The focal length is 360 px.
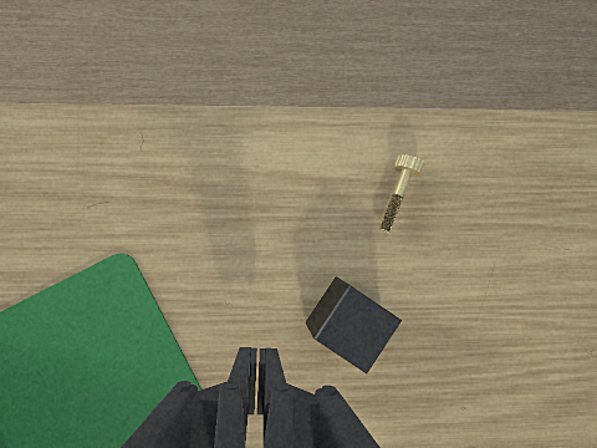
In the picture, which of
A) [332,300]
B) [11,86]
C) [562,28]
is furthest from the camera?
[562,28]

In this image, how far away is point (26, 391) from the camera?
171 millimetres

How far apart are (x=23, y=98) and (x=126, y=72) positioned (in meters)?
0.256

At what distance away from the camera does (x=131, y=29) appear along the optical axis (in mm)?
870

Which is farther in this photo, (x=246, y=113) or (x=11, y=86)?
(x=11, y=86)

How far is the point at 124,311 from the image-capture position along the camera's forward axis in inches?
6.98

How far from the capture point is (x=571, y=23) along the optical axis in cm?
101.2

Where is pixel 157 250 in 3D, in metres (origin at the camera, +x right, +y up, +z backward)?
(-0.072, -0.014, -0.181)

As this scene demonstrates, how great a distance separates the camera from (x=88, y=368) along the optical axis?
0.175 metres

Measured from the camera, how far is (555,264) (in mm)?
208

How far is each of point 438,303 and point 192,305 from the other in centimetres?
13.0

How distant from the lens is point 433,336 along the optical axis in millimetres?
199

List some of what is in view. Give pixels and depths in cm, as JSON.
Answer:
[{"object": "block", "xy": [351, 325], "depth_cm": 16.4}, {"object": "bolt", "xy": [402, 182], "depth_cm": 18.7}]

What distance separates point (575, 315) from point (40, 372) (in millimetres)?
281

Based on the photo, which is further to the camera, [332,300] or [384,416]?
[384,416]

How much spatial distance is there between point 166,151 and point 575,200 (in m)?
0.220

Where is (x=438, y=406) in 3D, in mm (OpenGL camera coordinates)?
(73, -97, -199)

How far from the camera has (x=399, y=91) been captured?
3.130ft
